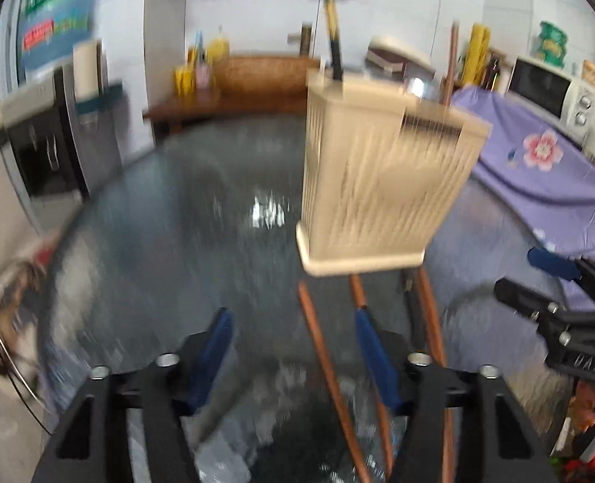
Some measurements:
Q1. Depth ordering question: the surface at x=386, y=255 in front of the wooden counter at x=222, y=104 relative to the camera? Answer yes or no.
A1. Yes

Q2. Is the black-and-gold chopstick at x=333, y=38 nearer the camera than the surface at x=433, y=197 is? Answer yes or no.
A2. Yes

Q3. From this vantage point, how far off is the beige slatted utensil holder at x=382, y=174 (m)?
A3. 0.159

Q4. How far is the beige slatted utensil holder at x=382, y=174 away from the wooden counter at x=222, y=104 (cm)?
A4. 69.4

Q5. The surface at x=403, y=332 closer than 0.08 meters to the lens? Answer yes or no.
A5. No

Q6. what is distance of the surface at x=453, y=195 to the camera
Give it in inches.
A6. 7.3

